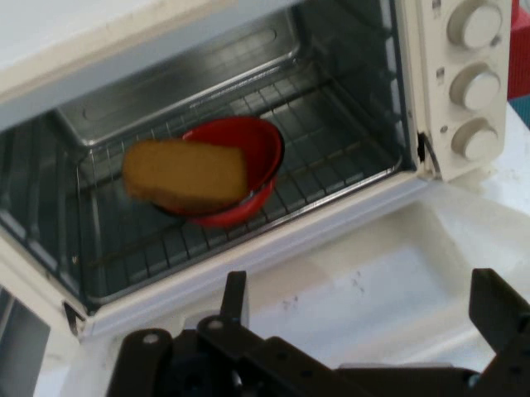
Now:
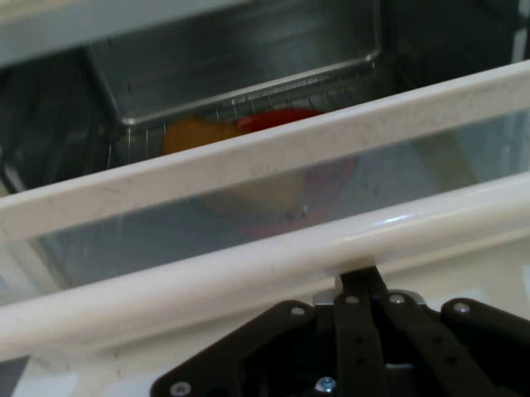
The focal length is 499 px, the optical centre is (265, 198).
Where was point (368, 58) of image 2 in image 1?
[290, 55]
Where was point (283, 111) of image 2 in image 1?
[220, 120]
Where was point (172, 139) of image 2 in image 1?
[130, 161]
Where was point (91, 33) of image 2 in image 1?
[51, 101]
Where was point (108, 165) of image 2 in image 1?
[79, 187]
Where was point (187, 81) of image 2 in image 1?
[135, 99]
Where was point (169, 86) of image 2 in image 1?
[120, 106]
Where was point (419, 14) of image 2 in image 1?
[321, 18]
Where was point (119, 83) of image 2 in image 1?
[75, 111]
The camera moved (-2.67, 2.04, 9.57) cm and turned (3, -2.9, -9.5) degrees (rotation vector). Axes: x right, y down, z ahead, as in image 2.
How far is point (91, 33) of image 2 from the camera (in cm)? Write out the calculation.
Match in image 1: (51, 101)
Lens distortion: small
Corrected for the turn = (51, 101) rotated by (-3, 2.9, 9.5) degrees = (98, 99)
Disparity in y = 99 - 33 = 66 px
Pixels from centre = 99 - 198 = -99 px
Depth = (focal length × move down - pixels from centre × move ahead) / disparity = (499 × 2.04 - (-99) × 9.57) / 66 = (1017.96 - (-947.43)) / 66 = 1965.39 / 66 = 29.8 cm
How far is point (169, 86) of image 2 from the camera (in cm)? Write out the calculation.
Match in image 1: (120, 106)
Lens distortion: small
Corrected for the turn = (120, 106) rotated by (-3, 2.9, 9.5) degrees = (163, 114)
Disparity in y = 114 - 86 = 28 px
Pixels from centre = 114 - 198 = -84 px
Depth = (focal length × move down - pixels from centre × move ahead) / disparity = (499 × 2.04 - (-84) × 9.57) / 28 = (1017.96 - (-803.88)) / 28 = 1821.84 / 28 = 65.1 cm
